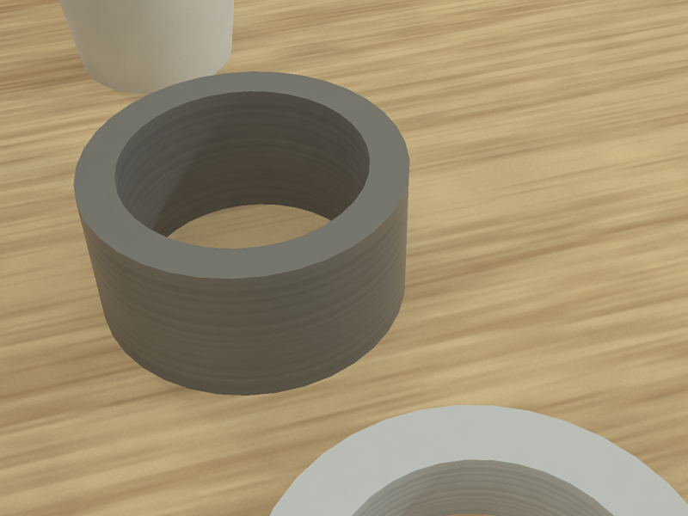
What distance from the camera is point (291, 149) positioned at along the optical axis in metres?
0.35

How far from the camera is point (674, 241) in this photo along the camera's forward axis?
0.35 m

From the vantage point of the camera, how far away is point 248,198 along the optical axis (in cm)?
36.3

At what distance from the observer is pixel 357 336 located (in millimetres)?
303

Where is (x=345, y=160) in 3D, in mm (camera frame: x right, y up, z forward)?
(0, 32, 333)

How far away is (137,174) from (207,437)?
0.292 feet

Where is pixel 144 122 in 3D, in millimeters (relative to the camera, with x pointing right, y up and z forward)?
(-63, 43, 321)

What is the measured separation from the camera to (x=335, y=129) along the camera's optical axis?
0.33 metres

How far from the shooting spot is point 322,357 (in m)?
0.30

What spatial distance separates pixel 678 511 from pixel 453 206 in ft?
0.49

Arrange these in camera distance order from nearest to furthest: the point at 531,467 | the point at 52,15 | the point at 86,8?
the point at 531,467, the point at 86,8, the point at 52,15

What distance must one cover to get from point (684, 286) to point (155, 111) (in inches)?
7.08

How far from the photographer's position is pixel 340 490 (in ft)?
0.81

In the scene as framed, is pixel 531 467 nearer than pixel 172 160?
Yes

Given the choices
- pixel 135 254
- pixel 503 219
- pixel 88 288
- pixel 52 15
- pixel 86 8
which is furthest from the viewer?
pixel 52 15

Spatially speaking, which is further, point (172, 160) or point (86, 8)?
point (86, 8)

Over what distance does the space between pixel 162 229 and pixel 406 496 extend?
0.14 meters

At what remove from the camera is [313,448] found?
28.7 centimetres

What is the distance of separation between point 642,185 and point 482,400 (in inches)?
4.72

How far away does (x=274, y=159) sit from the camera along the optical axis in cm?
35.1

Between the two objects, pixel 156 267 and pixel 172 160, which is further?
pixel 172 160

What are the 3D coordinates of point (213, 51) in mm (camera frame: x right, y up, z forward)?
(-53, 85, 419)

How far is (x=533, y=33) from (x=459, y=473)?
0.25 meters
